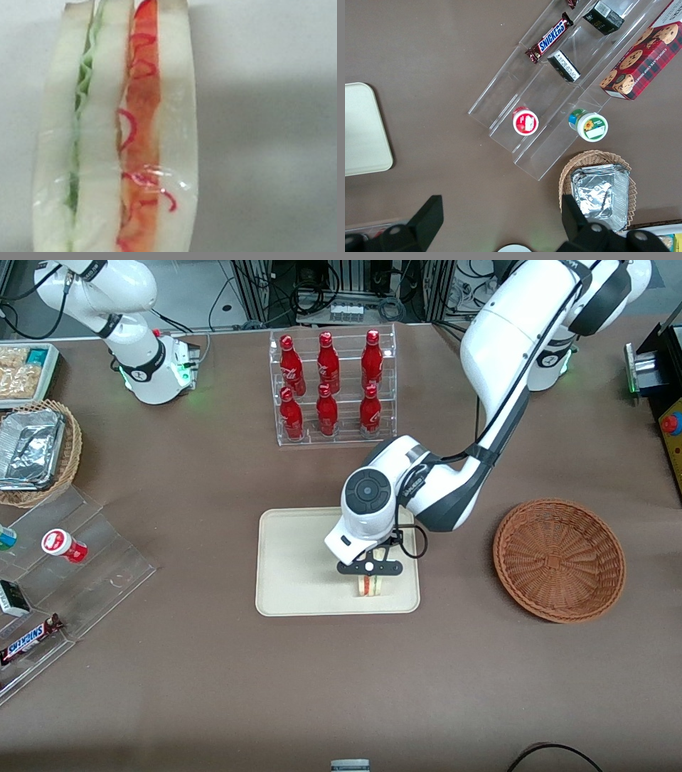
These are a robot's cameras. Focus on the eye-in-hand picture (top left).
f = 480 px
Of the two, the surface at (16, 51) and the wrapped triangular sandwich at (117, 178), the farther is the surface at (16, 51).
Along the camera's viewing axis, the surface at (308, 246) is 24 cm out.
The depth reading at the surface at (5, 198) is 23 cm.
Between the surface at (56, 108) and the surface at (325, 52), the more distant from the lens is the surface at (325, 52).
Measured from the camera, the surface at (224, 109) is 22 cm away.
